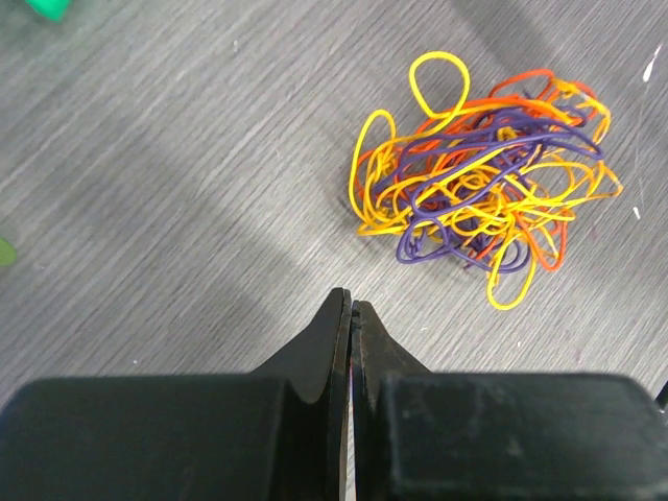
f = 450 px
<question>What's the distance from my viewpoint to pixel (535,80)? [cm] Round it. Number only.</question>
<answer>24</answer>
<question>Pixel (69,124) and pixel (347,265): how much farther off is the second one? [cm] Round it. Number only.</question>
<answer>3</answer>
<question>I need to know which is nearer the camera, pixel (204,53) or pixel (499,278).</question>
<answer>pixel (204,53)</answer>
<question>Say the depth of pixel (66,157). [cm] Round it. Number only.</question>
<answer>18</answer>
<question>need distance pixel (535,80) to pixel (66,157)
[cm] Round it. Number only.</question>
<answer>23</answer>
